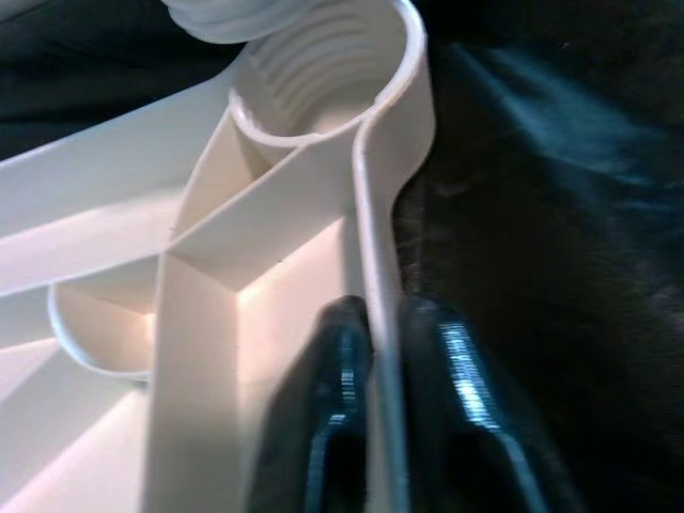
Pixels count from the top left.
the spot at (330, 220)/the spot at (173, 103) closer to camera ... The spot at (330, 220)
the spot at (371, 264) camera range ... 9.2 cm
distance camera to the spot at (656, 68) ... 11.5 cm
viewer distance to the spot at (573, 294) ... 9.4 cm
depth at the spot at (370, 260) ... 9.3 cm
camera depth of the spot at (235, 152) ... 15.3 cm
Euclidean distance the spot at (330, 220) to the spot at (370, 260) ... 4.7 cm
